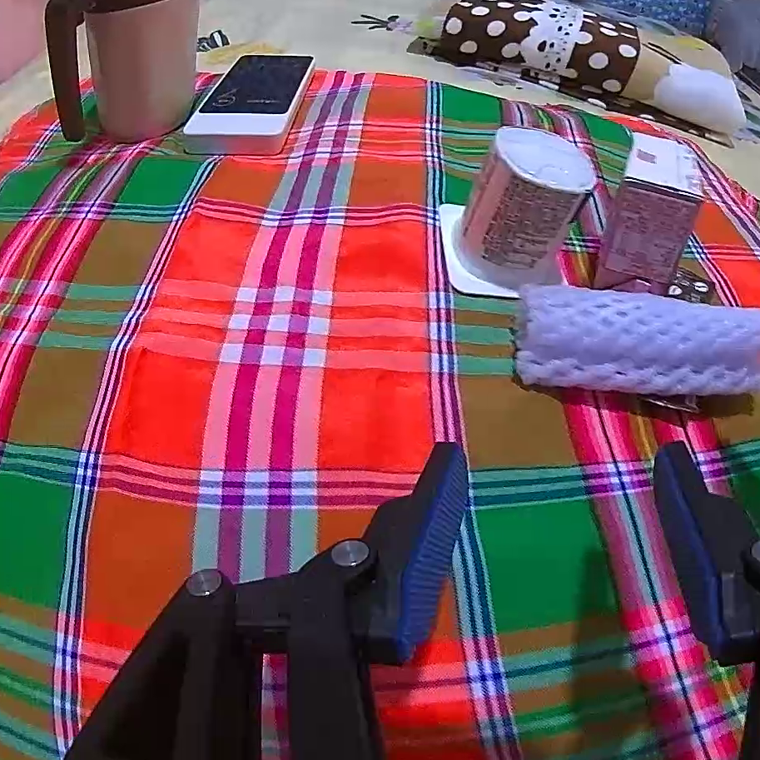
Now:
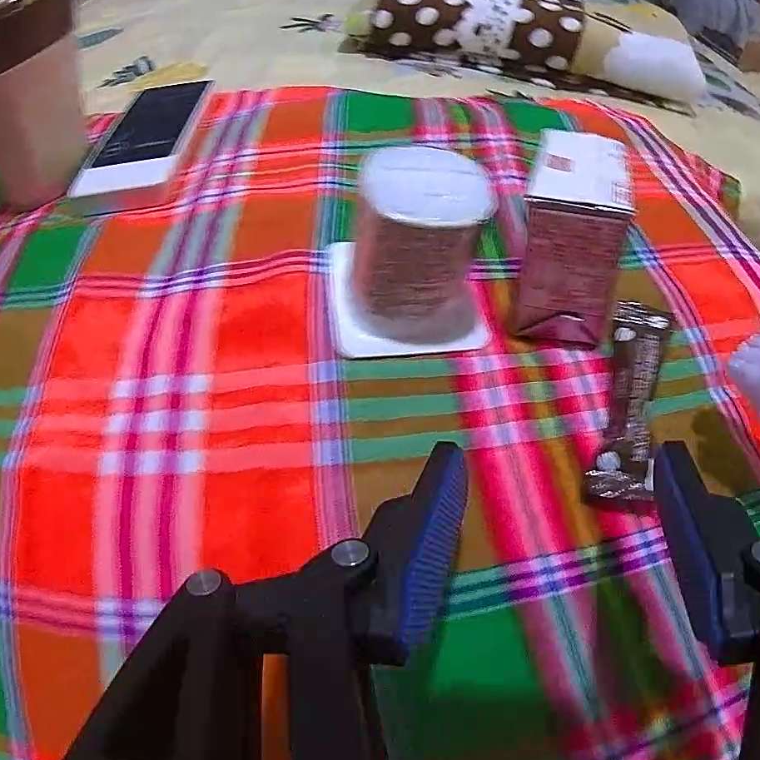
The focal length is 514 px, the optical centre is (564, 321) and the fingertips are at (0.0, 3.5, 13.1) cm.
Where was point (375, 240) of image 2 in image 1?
[502, 193]
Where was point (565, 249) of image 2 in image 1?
[649, 223]
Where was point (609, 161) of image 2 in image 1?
[683, 160]
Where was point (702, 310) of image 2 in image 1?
[743, 298]
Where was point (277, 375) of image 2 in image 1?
[394, 298]
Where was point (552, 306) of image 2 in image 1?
[630, 271]
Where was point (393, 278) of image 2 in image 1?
[512, 228]
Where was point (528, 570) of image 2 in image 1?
[602, 471]
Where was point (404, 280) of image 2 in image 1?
[521, 231]
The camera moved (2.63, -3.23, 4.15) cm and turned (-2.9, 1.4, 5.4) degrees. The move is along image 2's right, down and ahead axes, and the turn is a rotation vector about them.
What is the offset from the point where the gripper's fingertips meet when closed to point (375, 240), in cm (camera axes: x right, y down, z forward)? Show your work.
Same point in image 1: (502, 193)
Lens distortion: too large to triangulate
Estimated depth: about 15.7 cm
Right of the camera: about -6.1 cm
Down from the camera: about -2.6 cm
From the fingertips = (right, down, depth) - fingertips = (-6.1, -2.6, 15.7) - (0.0, 3.5, 13.1) = (-6.1, -6.1, 2.6) cm
If I closed now, would that point be between the fingertips? no
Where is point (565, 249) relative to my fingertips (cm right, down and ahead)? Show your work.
Same point in image 1: (649, 223)
Lens distortion: small
Without the rotation = (649, 223) rotated by (2.9, -1.4, -5.4) degrees = (626, 189)
Shift in x = 626 - 565 = 61 px
Pixels from centre = 626 - 564 = 62 px
Depth = (focal length * move right - pixels from centre * move ahead) / shift = (514 * 2.63 - 62 * 4.15) / 61 = (1351.82 - 257.3) / 61 = 1094.52 / 61 = 17.9 cm
Right of the camera = (x - centre x) * depth / focal length = (565 - 564) * 17.9 / 514 = 0.0 cm
Down from the camera = (y - centre y) * depth / focal length = (249 - 321) * 17.9 / 514 = -2.5 cm
From the fingertips = (right, down, depth) - fingertips = (0.0, -2.5, 17.9) - (0.0, 3.5, 13.1) = (0.0, -6.0, 4.8) cm
If I closed now, would that point be between the fingertips? no
